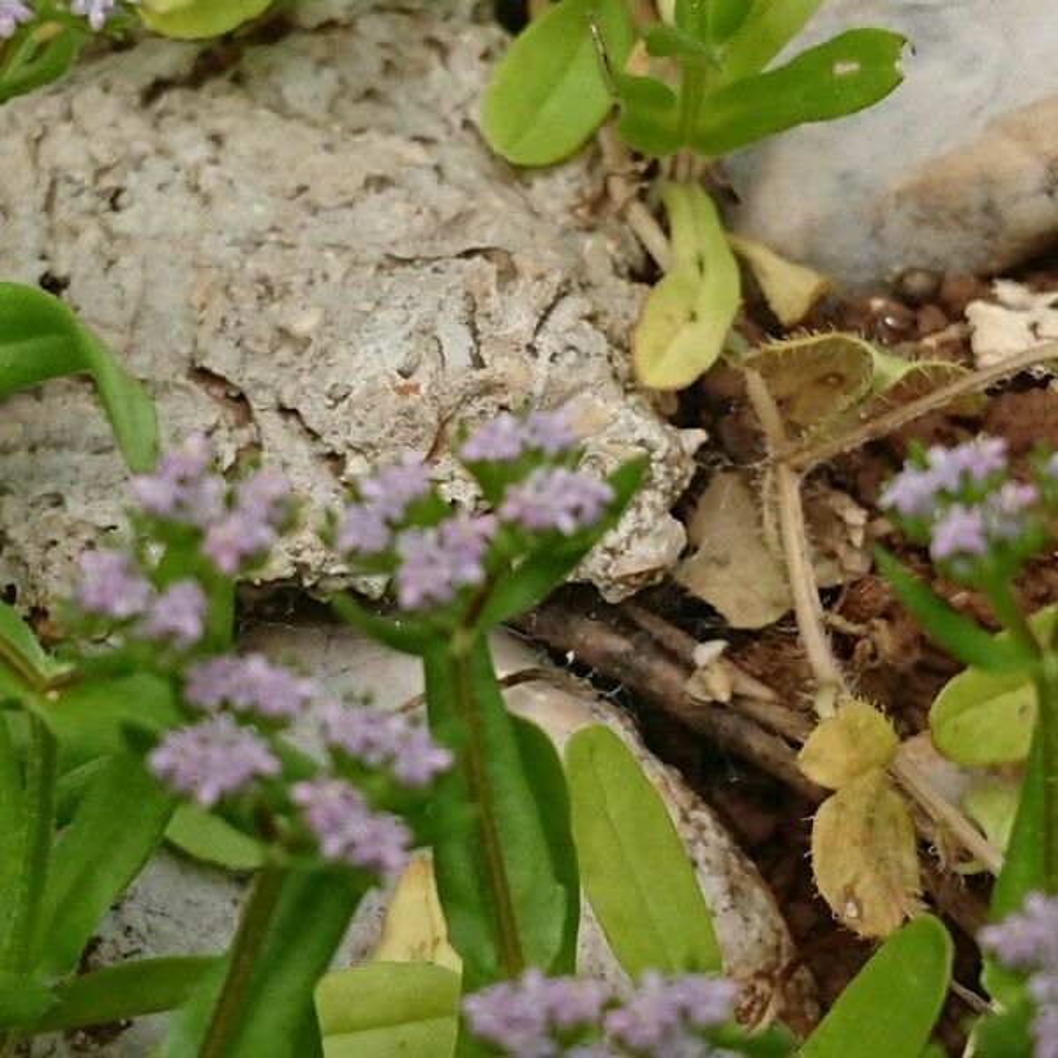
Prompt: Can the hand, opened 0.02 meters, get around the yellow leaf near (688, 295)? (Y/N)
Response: Y

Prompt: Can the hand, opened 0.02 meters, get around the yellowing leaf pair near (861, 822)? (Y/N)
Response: Y

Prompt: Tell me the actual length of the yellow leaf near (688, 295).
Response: around 0.020 meters

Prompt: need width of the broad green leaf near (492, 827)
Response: around 0.009 meters

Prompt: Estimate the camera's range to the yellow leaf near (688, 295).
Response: around 0.285 meters

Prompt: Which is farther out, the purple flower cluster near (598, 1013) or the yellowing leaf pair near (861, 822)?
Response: the yellowing leaf pair

